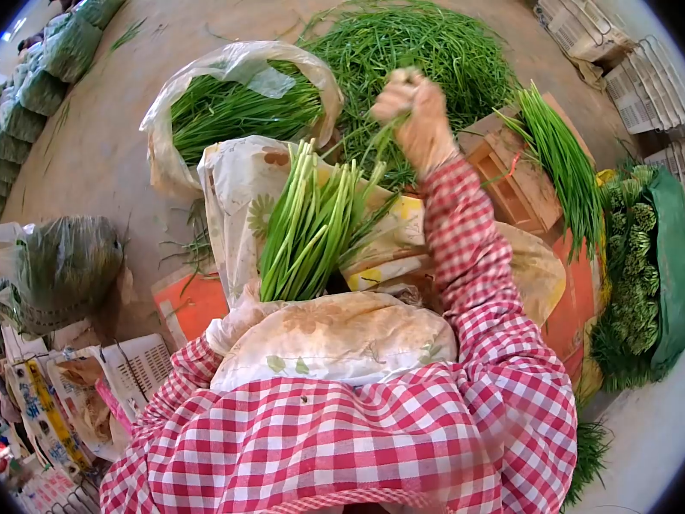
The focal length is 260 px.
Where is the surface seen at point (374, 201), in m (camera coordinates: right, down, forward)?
(0.063, -0.108, 0.503)

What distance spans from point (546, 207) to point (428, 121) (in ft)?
1.491

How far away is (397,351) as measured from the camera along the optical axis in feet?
0.676

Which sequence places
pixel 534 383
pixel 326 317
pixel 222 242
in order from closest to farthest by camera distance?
1. pixel 534 383
2. pixel 326 317
3. pixel 222 242

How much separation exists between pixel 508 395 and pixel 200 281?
88.8 centimetres

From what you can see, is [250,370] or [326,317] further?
[326,317]

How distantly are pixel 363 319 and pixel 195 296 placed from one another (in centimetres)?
74.9

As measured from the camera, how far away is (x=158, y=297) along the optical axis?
80.8 centimetres

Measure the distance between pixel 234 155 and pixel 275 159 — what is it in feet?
0.209

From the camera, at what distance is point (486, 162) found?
588 millimetres

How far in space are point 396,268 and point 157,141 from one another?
2.285ft

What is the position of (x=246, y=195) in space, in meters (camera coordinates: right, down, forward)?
(-0.135, -0.087, 0.347)

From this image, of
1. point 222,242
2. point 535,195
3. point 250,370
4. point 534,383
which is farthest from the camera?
point 535,195

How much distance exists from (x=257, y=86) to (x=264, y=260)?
1.850 feet

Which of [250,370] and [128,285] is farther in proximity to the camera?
[128,285]

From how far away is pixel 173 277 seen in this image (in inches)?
31.96

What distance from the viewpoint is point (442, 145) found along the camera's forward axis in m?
0.253

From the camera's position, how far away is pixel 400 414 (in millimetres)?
122

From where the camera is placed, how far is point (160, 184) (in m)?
0.578

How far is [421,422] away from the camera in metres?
0.109

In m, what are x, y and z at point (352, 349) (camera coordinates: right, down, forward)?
(0.008, 0.075, 0.205)

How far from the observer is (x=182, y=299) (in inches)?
31.47
